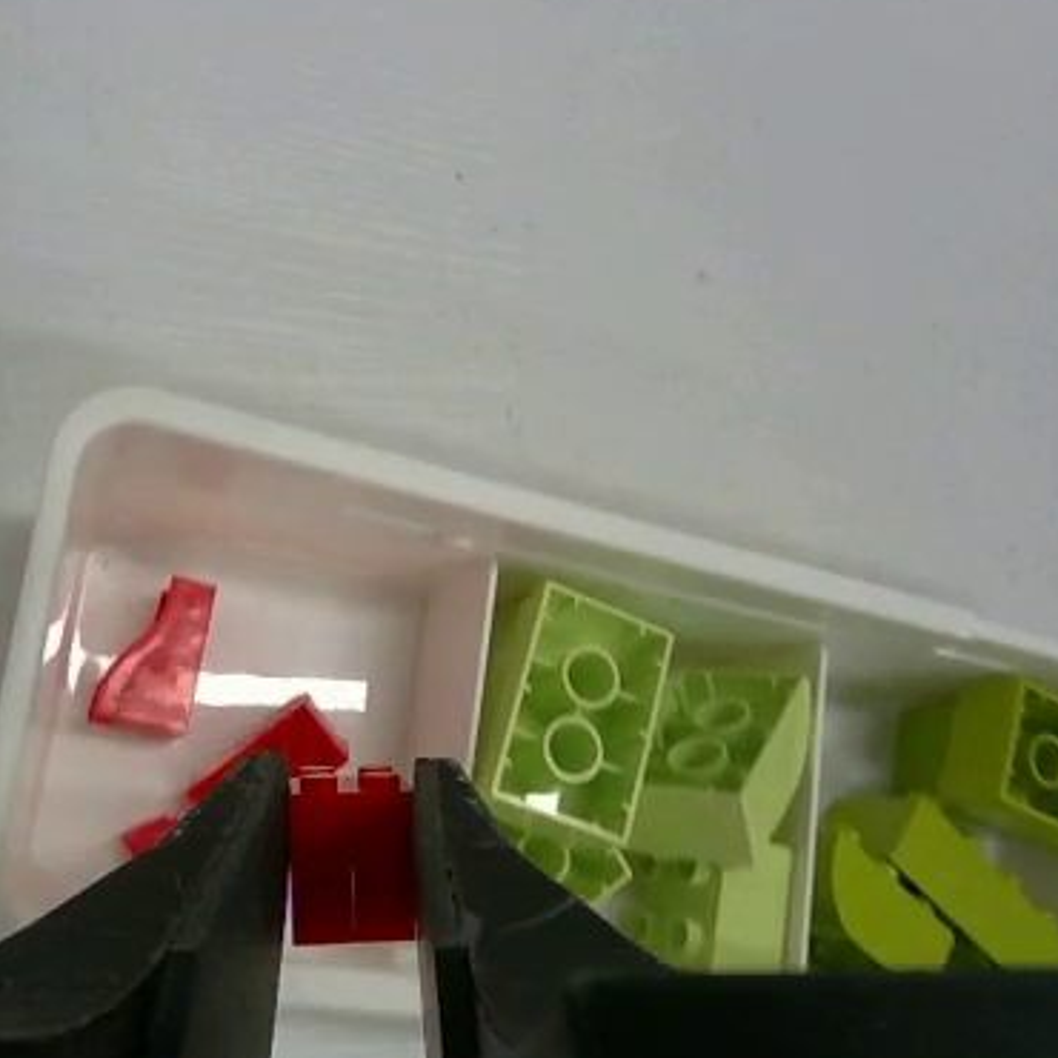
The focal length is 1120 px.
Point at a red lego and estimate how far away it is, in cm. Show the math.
Pixel: (150, 684)
Endpoints: (137, 729), (164, 594)
Size in pixels = sqrt((164 - 137)^2 + (729 - 594)^2) = 138 px
True size: about 2.9 cm
Distance from the camera = focal length * true size / size in pixels = 1120 * 2.9 / 138 = 23.5 cm
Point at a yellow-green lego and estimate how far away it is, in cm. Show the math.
Pixel: (1013, 756)
Endpoints: (986, 825), (1041, 687)
Size in pixels = sqrt((1041 - 986)^2 + (825 - 687)^2) = 149 px
True size: about 3.7 cm
Distance from the camera = focal length * true size / size in pixels = 1120 * 3.7 / 149 = 27.8 cm
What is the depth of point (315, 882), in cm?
14.1
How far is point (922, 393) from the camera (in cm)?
34.0
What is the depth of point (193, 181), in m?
0.264
